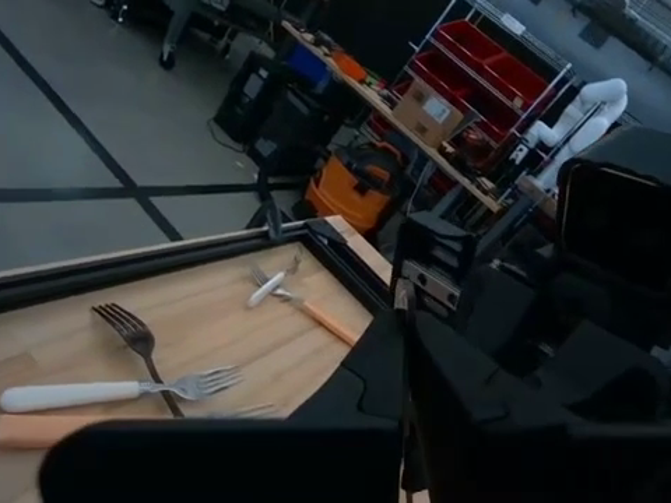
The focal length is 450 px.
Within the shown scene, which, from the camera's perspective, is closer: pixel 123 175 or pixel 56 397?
pixel 56 397

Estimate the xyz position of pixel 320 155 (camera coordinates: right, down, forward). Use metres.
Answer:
(-0.093, -0.634, 3.029)

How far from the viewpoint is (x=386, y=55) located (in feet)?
12.65

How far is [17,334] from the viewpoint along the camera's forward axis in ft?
1.16

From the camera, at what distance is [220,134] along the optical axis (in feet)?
10.04

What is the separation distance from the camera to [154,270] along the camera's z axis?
0.48m

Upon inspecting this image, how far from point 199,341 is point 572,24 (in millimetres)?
4787

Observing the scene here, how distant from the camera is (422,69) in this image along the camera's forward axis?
3.90m

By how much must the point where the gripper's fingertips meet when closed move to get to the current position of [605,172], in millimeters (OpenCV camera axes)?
(77, -48, 43)

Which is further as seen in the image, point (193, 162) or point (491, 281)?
point (193, 162)

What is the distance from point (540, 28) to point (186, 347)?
471.1cm

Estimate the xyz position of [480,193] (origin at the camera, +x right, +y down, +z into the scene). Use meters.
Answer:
(0.844, -0.337, 2.588)

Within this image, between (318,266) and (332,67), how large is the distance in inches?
100.52

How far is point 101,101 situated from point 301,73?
138.7 centimetres

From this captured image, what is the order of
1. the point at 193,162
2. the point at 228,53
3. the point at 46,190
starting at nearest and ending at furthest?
1. the point at 46,190
2. the point at 193,162
3. the point at 228,53

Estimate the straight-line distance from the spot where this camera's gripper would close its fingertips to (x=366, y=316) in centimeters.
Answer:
56.3

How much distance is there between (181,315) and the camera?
46.2 cm

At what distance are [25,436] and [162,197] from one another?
6.470 feet

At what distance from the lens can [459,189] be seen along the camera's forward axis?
2845mm

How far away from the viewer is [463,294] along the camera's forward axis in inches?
7.41

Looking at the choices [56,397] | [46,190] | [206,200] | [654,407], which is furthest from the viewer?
[206,200]

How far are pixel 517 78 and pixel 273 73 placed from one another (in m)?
1.98

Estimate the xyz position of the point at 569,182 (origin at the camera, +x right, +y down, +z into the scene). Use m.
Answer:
(0.088, -0.026, 0.163)

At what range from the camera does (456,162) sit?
108.86 inches

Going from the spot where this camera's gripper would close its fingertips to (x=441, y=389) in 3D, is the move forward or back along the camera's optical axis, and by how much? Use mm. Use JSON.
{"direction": "back", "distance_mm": 38}

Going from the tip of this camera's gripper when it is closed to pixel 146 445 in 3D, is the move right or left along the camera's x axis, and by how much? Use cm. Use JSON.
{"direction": "left", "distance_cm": 3.2}

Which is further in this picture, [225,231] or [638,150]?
[225,231]
